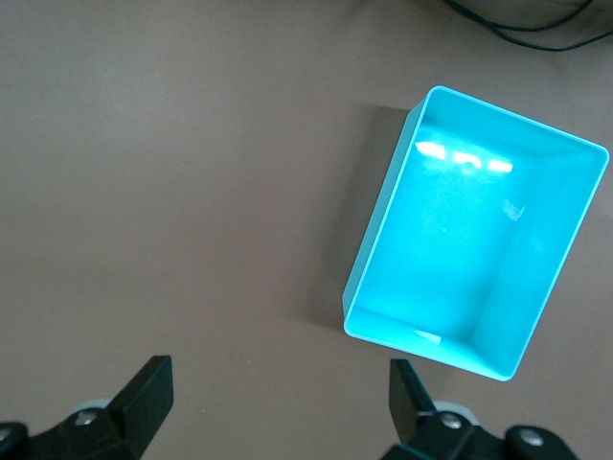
Please verify whether the lens is less than 40 centimeters from point (548,193).
A. Yes B. No
Answer: B. No
Please verify whether the lens is less than 100 centimeters from point (13,139).
A. Yes B. No
Answer: A. Yes
Please verify whether the lens is less than 30 centimeters from point (114,198).
A. Yes B. No
Answer: B. No
